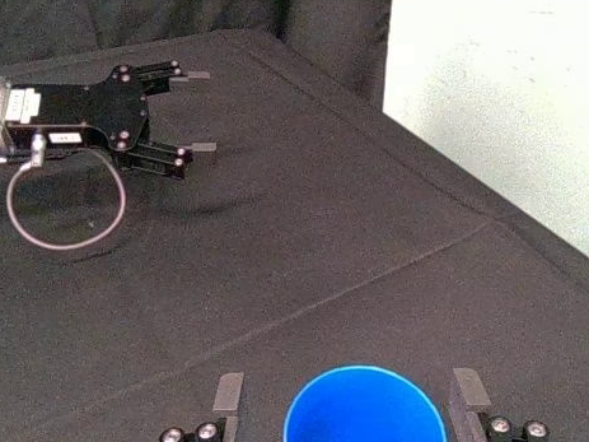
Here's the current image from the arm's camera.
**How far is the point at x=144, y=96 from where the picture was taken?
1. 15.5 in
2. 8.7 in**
1. 15.5 in

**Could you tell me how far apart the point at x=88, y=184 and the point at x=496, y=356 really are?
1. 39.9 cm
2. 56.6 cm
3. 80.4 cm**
1. 39.9 cm

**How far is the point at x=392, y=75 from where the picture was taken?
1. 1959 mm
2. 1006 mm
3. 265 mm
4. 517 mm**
2. 1006 mm

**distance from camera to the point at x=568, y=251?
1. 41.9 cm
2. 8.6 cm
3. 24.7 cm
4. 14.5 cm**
1. 41.9 cm

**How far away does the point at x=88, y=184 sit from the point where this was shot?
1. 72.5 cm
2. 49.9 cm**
2. 49.9 cm

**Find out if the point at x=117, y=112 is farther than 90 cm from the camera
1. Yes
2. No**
2. No

